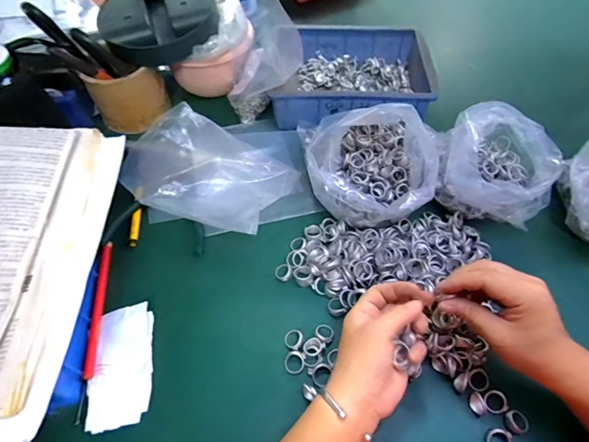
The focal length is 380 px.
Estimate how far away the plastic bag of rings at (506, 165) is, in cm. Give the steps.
Edge pixels: (439, 165), (562, 165)
Physical span across the view ~ 15.2 cm
Span in the image = 562 - 439 = 123 px
Distance from the camera = focal length * physical span / span in the image = 380 * 15.2 / 123 = 47.0 cm
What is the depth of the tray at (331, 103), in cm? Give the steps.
Edge pixels: (268, 93), (437, 77)
Physical span across the view ~ 26.7 cm
Span in the image = sqrt((437 - 268)**2 + (93 - 77)**2) = 170 px
Distance from the camera = focal length * physical span / span in the image = 380 * 26.7 / 170 = 59.7 cm
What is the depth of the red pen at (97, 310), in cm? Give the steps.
Edge pixels: (108, 242), (87, 381)
Physical span across the view ~ 15.1 cm
Span in the image = sqrt((108 - 87)**2 + (381 - 242)**2) = 141 px
Distance from the camera = focal length * physical span / span in the image = 380 * 15.1 / 141 = 40.7 cm
